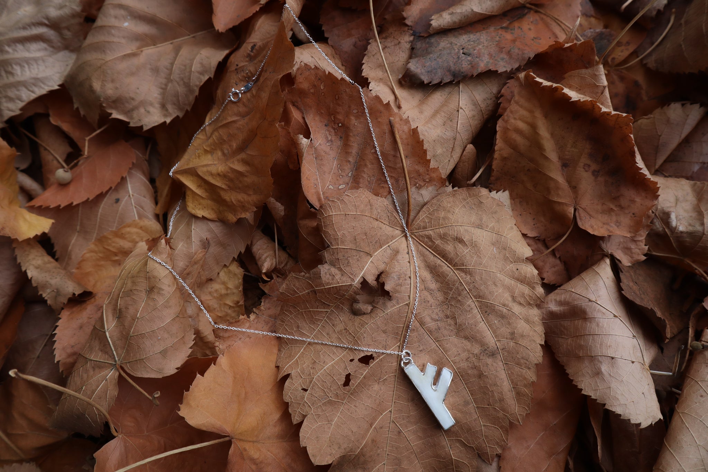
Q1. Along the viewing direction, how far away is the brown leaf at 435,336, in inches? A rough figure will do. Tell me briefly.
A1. About 8 inches from the camera.

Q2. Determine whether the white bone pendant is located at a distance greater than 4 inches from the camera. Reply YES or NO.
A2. YES

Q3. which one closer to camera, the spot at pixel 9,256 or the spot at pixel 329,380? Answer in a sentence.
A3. The spot at pixel 329,380 sits closer.

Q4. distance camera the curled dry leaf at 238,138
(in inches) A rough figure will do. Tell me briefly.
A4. Roughly 9 inches from the viewpoint.

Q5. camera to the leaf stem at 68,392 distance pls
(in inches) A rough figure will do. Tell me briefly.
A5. 8 inches, roughly.

